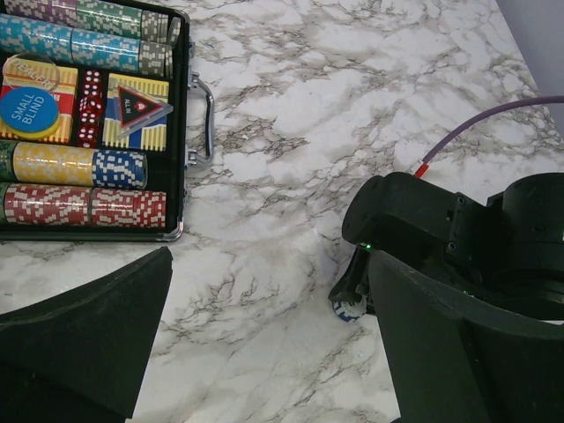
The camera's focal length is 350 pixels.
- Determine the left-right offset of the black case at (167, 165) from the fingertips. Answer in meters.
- 0.125 m left.
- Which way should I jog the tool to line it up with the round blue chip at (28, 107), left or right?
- Left.
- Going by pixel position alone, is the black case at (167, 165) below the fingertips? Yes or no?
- No.
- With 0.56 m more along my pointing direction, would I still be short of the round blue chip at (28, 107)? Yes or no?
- No.
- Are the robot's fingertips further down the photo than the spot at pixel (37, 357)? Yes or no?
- No.
